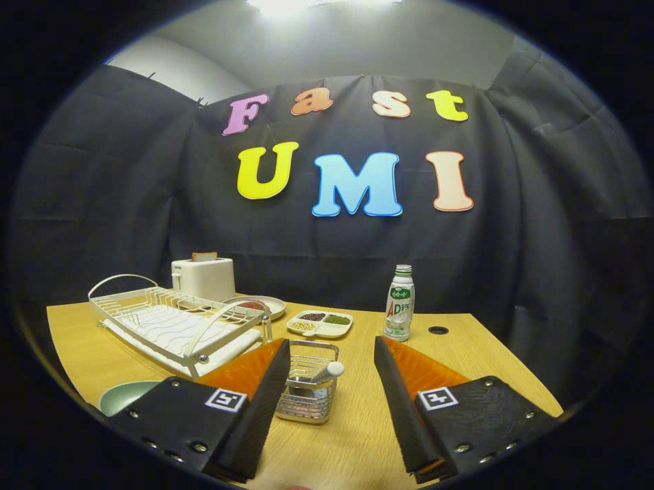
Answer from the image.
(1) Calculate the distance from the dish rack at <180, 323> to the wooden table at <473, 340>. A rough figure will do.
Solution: ~69 cm
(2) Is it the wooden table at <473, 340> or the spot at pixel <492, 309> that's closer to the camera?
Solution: The wooden table at <473, 340>
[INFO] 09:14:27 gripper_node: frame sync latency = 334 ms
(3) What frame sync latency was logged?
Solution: The logged frame sync latency was 334 ms.
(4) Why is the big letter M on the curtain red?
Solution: The big letter M is actually blue, not red.
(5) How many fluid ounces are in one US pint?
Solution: 16 fluid ounces
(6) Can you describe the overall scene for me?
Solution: A two-fingered gripper is held over a light wooden table set with kitchen items, including a dish rack, a toaster, a divided dish, a small wire basket and a bottle. Behind the table hangs a dark curtain decorated with colorful letters.
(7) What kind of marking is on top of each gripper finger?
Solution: A black and white square marker
